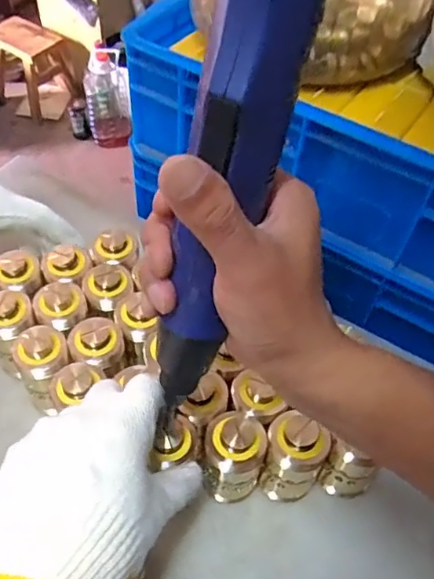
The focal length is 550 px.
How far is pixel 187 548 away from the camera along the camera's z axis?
1.221 feet

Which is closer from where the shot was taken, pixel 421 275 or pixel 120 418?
pixel 120 418

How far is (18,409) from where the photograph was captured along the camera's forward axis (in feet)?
1.43

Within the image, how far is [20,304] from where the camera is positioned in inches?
16.57

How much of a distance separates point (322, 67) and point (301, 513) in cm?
33.9

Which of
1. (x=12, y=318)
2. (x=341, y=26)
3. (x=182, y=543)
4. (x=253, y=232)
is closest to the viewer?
(x=253, y=232)

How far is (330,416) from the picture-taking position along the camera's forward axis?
0.882 feet

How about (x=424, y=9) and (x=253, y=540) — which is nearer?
(x=253, y=540)

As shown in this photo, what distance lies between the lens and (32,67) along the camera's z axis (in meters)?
2.09

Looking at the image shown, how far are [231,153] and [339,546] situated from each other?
300 mm

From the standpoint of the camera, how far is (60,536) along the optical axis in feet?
0.80

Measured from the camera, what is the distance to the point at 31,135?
6.862ft

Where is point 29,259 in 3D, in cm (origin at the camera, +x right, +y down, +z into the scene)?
(-15.6, -2.4, 44.9)

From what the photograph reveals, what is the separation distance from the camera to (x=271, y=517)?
39.3cm

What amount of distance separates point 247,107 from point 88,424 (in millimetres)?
182

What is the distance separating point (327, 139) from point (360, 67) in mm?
62

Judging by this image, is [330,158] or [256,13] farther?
[330,158]

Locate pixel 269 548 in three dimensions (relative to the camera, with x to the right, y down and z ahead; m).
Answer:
(0.038, 0.185, 0.377)

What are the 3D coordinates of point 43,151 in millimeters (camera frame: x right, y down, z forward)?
(-655, -512, 2088)

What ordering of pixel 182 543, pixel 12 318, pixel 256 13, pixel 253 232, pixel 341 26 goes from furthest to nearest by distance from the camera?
pixel 341 26
pixel 12 318
pixel 182 543
pixel 253 232
pixel 256 13

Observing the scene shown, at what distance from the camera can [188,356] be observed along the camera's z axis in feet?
0.99

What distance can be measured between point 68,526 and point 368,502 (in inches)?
9.65

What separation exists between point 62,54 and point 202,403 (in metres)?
2.06
